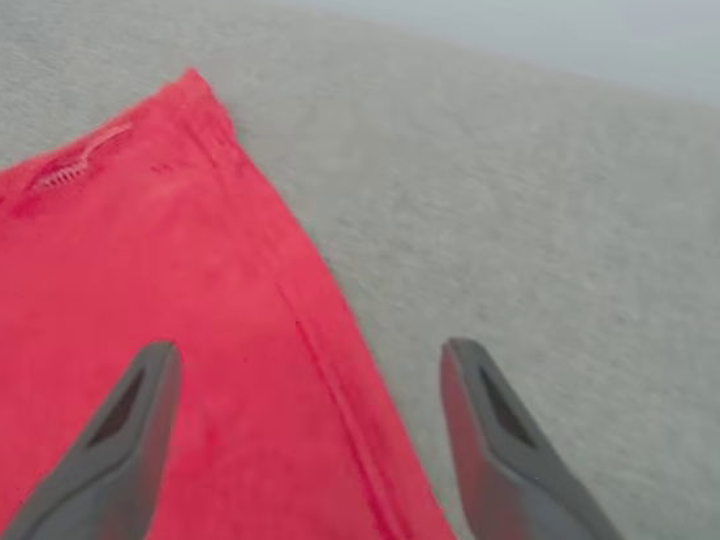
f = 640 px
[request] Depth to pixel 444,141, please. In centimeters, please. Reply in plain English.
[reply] Pixel 444,141 lies at roughly 28.5 centimeters from the camera.
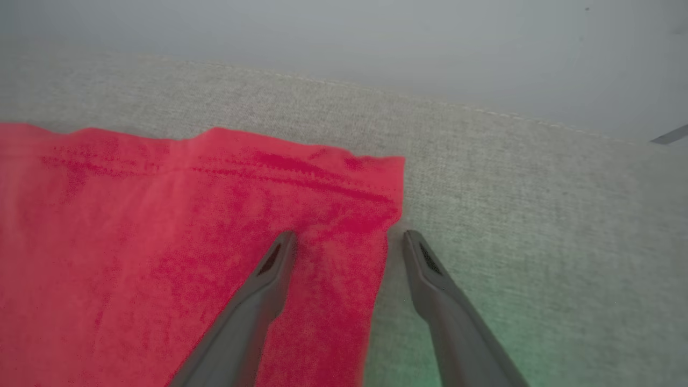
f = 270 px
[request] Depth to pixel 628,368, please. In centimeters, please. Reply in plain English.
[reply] Pixel 628,368 lies at roughly 10.6 centimeters from the camera.
